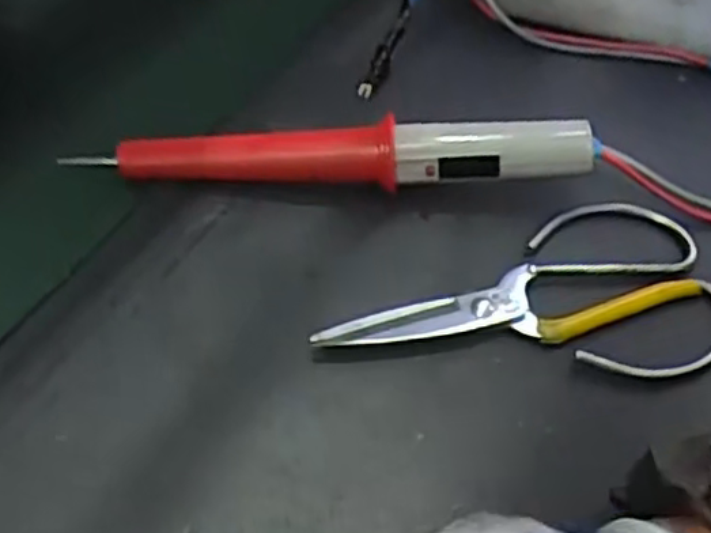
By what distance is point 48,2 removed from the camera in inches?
22.28

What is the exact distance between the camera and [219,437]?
14.68 inches

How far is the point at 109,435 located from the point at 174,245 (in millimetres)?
110

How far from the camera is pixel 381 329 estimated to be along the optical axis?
0.400 meters

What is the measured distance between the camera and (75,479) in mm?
366

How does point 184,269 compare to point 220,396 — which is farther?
point 184,269

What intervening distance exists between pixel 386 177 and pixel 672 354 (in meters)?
0.170

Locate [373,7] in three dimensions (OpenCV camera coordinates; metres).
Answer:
(0.012, -0.172, 0.559)

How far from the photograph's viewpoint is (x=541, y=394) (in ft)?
1.281

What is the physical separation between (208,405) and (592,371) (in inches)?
7.07

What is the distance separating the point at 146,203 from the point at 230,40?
0.174 metres

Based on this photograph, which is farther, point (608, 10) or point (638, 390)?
point (608, 10)

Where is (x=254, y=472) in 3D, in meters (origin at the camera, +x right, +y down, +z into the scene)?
(-0.043, 0.089, 0.364)

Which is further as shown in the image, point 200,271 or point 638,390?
point 200,271

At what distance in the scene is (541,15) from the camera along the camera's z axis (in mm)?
545

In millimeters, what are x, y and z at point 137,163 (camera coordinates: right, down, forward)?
(-116, -55, 455)

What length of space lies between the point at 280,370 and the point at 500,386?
0.103 metres

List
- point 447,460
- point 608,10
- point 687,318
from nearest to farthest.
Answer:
point 447,460, point 687,318, point 608,10

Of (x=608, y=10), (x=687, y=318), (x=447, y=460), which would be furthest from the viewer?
(x=608, y=10)

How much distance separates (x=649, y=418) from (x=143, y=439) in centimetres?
22.8

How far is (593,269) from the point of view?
428 mm

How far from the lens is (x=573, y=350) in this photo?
0.402m

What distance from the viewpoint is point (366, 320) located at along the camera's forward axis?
0.402 meters
